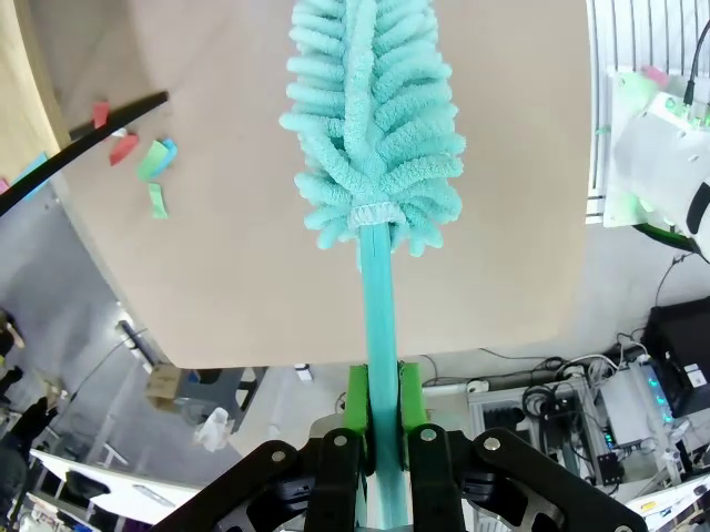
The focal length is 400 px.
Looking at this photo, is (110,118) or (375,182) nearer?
(375,182)

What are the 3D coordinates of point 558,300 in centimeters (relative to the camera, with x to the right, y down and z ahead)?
(25.1, 3.6, 46.4)

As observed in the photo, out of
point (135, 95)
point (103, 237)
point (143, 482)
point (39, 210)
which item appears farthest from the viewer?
point (39, 210)

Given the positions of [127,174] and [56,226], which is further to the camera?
[56,226]

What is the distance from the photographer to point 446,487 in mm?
80

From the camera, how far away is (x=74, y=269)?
5.594 feet

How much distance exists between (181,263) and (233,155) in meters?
0.168

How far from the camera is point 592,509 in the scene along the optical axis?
0.067 m

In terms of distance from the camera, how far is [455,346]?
0.520 metres

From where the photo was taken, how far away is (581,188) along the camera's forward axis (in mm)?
370

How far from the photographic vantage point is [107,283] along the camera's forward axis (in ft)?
5.708

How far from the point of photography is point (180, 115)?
0.353 metres

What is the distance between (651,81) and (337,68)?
51.6 centimetres

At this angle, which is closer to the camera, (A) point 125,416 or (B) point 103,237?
(B) point 103,237

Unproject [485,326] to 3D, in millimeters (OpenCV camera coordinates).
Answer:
(161, 69, 495)

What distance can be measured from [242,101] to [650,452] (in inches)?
83.54

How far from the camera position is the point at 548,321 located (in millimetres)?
487

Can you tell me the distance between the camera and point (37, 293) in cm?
184.3

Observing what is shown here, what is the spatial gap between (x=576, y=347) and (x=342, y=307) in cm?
163.8

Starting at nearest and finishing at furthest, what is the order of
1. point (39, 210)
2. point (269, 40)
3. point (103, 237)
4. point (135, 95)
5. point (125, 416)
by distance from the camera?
1. point (269, 40)
2. point (135, 95)
3. point (103, 237)
4. point (39, 210)
5. point (125, 416)

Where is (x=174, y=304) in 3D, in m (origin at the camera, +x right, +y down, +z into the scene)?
(-0.253, 0.043, 0.512)

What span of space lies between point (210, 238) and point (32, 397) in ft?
12.148

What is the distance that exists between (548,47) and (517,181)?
0.451 feet
